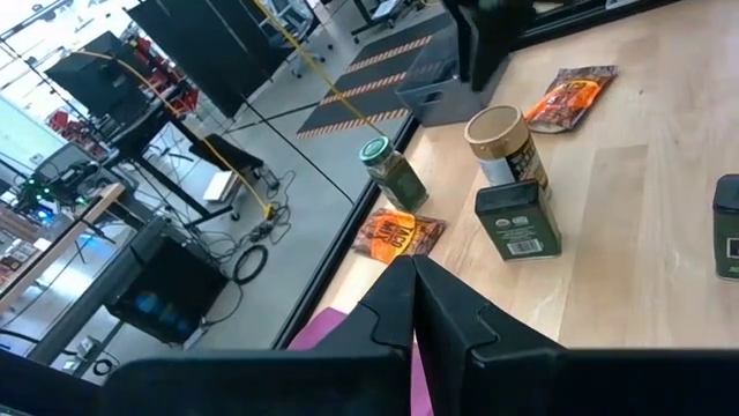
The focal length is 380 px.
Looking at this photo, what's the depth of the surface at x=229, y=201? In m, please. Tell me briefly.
The depth of the surface at x=229, y=201 is 3.219 metres.

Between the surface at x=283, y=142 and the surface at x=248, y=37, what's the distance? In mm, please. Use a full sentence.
In the real scene, the surface at x=283, y=142 and the surface at x=248, y=37 are separated by 2500 millimetres, point to point.

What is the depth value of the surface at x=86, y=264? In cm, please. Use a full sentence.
The distance from the camera to the surface at x=86, y=264 is 315.9 centimetres.

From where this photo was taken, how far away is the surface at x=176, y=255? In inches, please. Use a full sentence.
The estimated depth of the surface at x=176, y=255 from the camera is 89.9 inches.

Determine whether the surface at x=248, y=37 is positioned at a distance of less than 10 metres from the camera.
yes

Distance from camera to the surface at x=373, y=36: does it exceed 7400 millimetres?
no

